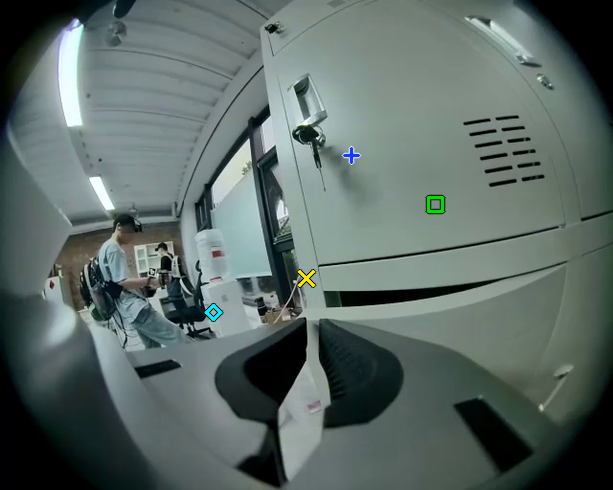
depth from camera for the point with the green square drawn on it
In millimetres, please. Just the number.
103
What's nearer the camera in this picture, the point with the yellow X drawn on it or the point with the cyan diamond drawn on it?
point with the yellow X drawn on it
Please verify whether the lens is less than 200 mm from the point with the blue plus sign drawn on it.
Yes
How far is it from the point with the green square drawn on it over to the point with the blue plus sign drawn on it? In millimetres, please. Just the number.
100
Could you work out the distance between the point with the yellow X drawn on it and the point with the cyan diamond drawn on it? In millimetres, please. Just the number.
1386
